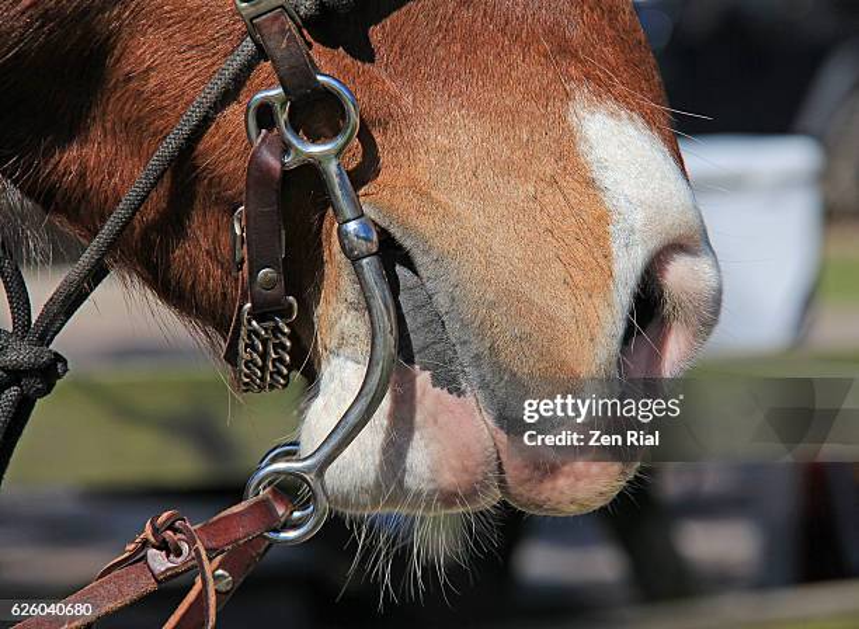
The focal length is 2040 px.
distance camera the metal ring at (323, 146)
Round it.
I'd say 88 cm.

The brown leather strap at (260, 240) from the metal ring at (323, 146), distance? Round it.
~5 cm

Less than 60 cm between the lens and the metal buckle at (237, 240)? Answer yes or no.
no

